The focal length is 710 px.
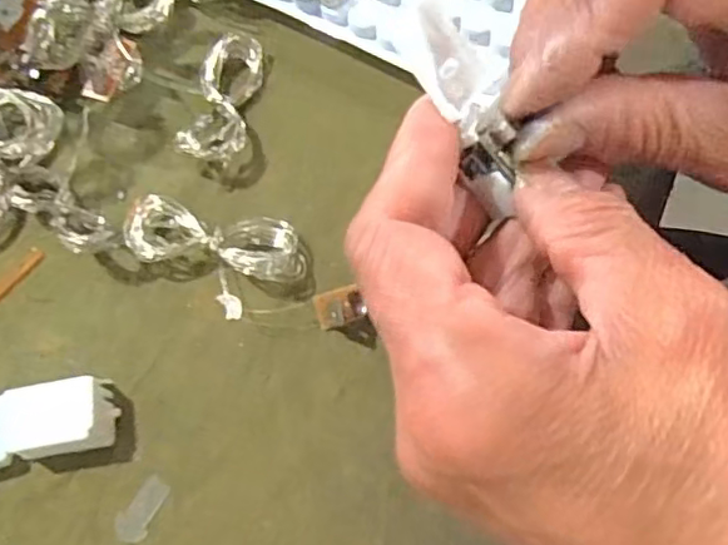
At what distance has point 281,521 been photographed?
188mm

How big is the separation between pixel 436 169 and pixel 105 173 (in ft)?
0.407

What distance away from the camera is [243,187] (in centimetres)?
22.8

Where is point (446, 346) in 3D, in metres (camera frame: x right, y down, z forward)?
(0.015, 0.013, 0.127)

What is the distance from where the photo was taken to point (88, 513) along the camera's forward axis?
194 millimetres

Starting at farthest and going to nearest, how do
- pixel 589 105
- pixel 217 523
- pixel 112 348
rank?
pixel 112 348
pixel 217 523
pixel 589 105

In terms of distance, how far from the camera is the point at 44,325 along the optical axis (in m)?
0.216

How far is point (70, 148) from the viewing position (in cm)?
23.8

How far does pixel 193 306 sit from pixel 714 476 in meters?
0.148

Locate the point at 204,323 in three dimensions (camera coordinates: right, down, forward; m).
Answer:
(-0.046, 0.015, 0.211)

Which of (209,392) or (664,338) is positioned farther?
(209,392)

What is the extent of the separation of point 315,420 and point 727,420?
0.110 meters

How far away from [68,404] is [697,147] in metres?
0.173

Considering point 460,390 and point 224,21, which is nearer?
point 460,390

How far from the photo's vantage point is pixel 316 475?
0.631 feet

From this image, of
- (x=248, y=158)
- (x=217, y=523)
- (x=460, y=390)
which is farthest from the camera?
(x=248, y=158)

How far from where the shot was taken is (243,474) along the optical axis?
0.194 meters

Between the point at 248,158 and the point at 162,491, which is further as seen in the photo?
the point at 248,158

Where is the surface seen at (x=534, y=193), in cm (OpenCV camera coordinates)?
(3.9, -1.8, 16.3)

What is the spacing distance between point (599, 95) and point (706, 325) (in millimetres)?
61

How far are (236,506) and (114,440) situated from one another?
0.040 m

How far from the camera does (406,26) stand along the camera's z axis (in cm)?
24.2

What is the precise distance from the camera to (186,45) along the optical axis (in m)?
0.251
